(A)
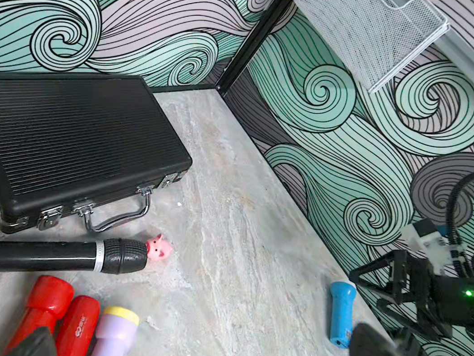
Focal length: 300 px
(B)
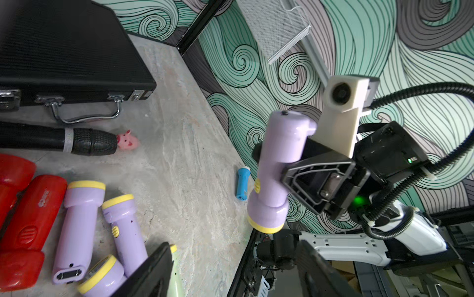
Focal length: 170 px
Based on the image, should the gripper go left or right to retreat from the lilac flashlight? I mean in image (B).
right
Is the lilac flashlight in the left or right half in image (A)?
left
